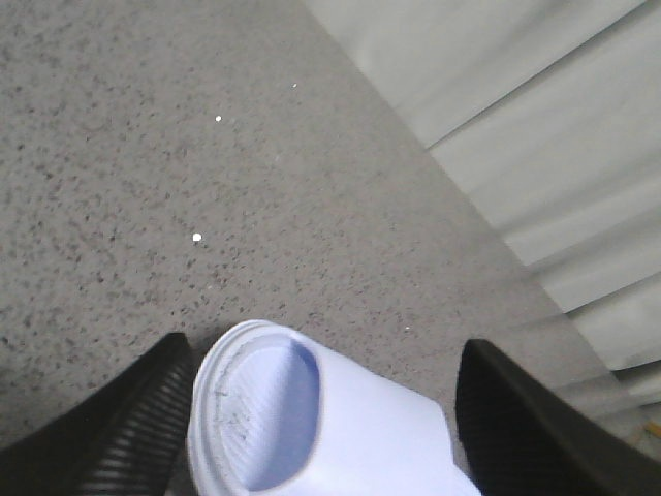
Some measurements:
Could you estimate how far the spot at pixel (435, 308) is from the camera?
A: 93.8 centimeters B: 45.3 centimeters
B
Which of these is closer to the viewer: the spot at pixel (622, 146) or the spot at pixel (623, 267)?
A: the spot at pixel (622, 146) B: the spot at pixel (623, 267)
A
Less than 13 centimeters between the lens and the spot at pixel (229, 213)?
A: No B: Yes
A
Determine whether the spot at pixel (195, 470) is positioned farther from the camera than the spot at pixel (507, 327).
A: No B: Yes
A
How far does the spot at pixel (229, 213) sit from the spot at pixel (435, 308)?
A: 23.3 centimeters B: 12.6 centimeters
A
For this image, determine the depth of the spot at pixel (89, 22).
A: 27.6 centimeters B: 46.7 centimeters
A
